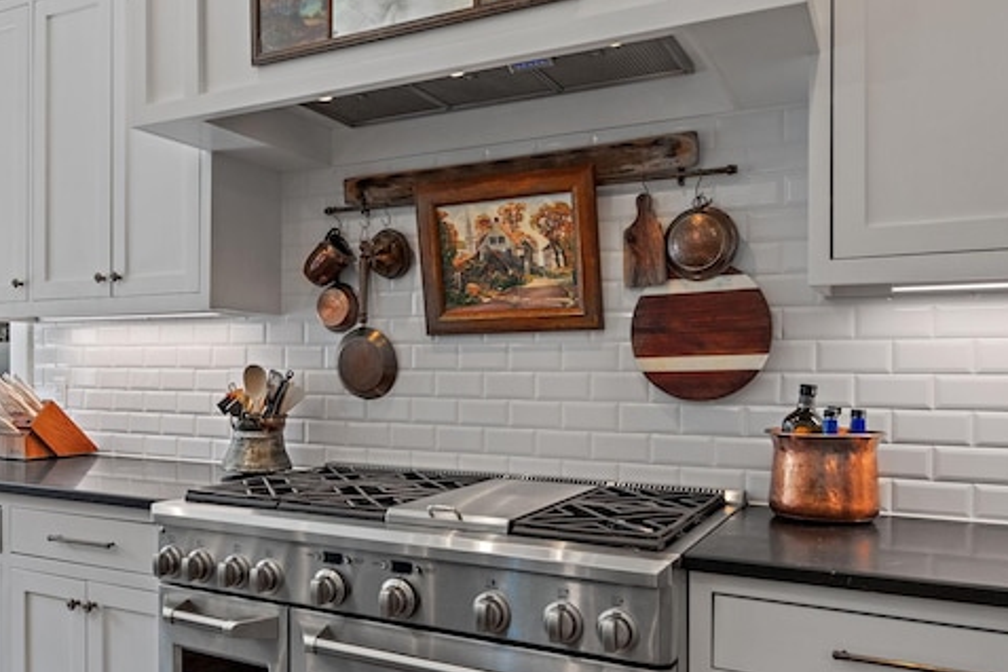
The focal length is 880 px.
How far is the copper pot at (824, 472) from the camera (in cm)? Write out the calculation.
Edge pixels: (769, 477), (878, 477)
Physical span ≈ 23.3 cm
Apparent span = 878 - 769 = 109 px
Depth = focal length * physical span / apparent span = 880 * 23.3 / 109 = 188.1 cm
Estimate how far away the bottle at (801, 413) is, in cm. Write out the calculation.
Edge pixels: (801, 383), (800, 434)
Physical span ≈ 11.0 cm
Apparent span = sqrt((801 - 800)^2 + (434 - 383)^2) = 51 px
Depth = focal length * physical span / apparent span = 880 * 11.0 / 51 = 189.8 cm
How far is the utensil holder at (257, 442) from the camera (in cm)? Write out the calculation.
Edge pixels: (222, 460), (291, 460)
Physical span ≈ 20.5 cm
Apparent span = 291 - 222 = 69 px
Depth = focal length * physical span / apparent span = 880 * 20.5 / 69 = 261.4 cm
